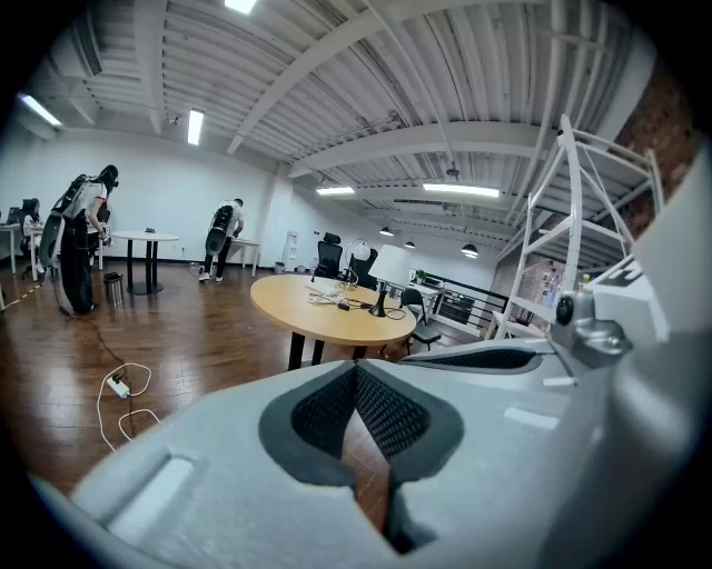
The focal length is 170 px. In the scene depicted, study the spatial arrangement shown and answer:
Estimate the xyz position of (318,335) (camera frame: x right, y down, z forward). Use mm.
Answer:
(-130, 195, 566)

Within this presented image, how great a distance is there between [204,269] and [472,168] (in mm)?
5174

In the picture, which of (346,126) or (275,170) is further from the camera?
(275,170)

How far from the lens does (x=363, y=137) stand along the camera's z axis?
7.689ft

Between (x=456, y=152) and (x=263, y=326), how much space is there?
3.74 m

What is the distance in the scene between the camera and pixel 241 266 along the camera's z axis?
13.154ft

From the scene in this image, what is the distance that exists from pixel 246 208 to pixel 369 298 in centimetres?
413.7

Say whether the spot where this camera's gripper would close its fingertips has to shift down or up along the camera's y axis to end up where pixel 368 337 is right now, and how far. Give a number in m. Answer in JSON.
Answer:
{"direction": "down", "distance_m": 0.170}

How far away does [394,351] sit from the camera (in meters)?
1.97

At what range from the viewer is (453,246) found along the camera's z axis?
209.56 inches

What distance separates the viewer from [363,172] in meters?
3.73

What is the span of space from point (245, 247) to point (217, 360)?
3642 mm

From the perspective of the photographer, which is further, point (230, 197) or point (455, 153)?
point (230, 197)

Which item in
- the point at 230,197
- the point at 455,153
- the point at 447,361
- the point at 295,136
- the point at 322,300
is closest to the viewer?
the point at 447,361

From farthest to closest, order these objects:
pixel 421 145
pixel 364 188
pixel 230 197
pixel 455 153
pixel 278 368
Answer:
pixel 364 188 → pixel 230 197 → pixel 455 153 → pixel 421 145 → pixel 278 368

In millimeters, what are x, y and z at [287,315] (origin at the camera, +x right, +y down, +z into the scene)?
(-275, 143, 640)

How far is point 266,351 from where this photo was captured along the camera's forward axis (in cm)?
140.8

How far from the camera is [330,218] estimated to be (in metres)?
5.71

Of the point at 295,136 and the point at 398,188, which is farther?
the point at 398,188

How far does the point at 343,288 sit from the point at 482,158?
2924mm

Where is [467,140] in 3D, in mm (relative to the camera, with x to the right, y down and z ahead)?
(1308, -1633, 1404)

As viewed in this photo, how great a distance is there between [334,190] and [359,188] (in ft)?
4.16

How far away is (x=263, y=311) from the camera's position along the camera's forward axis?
0.63 m

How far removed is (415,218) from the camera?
5298 millimetres

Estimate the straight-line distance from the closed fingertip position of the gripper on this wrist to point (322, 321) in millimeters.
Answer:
585

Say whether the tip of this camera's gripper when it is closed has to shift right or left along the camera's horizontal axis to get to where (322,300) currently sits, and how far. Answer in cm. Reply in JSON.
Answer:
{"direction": "left", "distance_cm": 18.6}

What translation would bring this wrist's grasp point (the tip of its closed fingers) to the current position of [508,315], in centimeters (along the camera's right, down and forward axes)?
(136.0, 26.5, 107.0)
